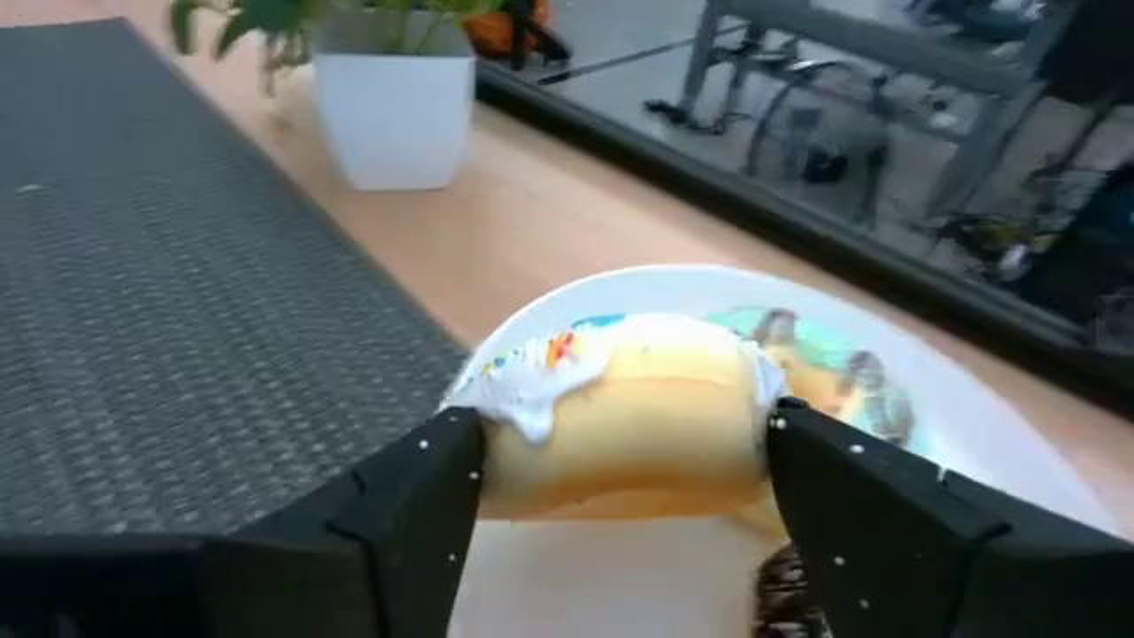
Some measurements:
Which one is farther, camera-wise: the white plate or the donut at [624, 404]? white plate
Tell me the width of the donut at [624, 404] in the real world. Report lengths in cm. 4.8
